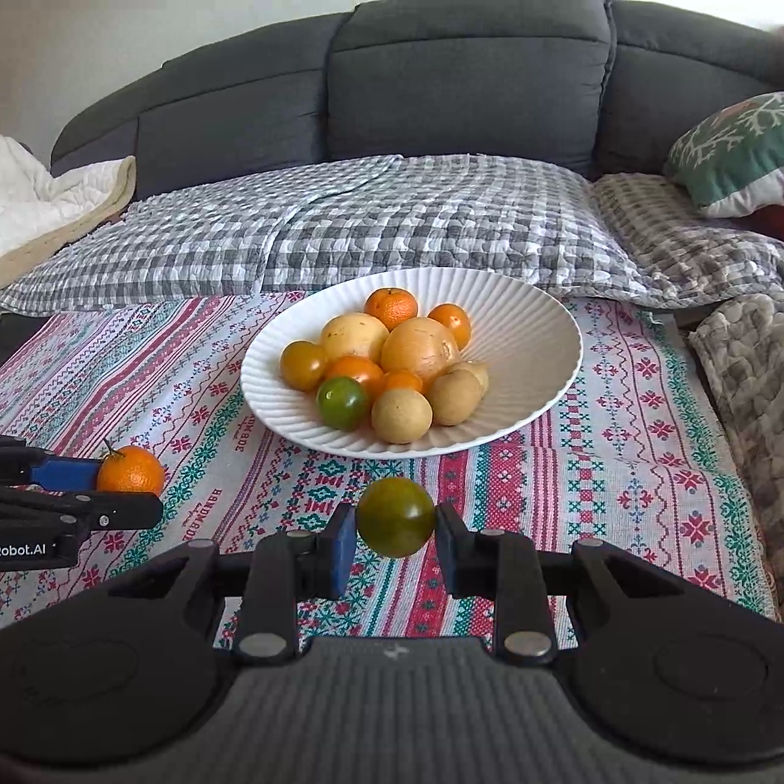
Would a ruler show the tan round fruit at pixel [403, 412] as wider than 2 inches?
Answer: No
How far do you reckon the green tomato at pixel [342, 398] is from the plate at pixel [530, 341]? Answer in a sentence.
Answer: The green tomato at pixel [342, 398] and the plate at pixel [530, 341] sit about 5.2 inches from each other.
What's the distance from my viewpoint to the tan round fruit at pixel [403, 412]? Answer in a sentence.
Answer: The camera sees the tan round fruit at pixel [403, 412] at a depth of 7.9 inches.
